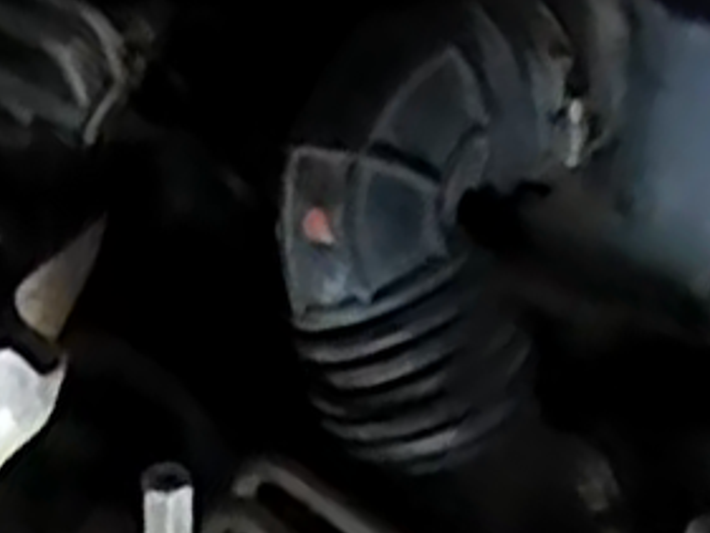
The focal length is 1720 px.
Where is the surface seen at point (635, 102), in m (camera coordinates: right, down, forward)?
(0.099, -0.058, 0.604)

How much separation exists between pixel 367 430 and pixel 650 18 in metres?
0.170

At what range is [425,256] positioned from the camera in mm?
554

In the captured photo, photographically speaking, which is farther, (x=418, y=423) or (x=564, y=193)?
(x=564, y=193)

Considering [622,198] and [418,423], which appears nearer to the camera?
[418,423]

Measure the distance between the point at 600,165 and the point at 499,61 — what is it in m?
0.071

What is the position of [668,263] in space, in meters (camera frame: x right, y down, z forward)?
(0.114, -0.001, 0.621)

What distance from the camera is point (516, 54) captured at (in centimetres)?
57.6

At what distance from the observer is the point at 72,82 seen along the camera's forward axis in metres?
0.668

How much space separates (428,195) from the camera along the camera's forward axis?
1.838 feet

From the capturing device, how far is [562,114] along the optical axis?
1.904ft

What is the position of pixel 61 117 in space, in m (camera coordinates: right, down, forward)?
(-0.112, -0.057, 0.669)

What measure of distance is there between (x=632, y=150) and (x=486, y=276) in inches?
2.74

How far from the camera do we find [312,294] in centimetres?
56.6

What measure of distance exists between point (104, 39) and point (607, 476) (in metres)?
0.254

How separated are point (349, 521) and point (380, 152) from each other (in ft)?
0.385

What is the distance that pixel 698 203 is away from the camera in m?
0.608

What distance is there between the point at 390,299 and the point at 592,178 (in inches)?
4.42

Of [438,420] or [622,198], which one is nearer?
[438,420]

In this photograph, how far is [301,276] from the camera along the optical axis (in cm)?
56.7

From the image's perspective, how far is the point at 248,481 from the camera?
1.827ft
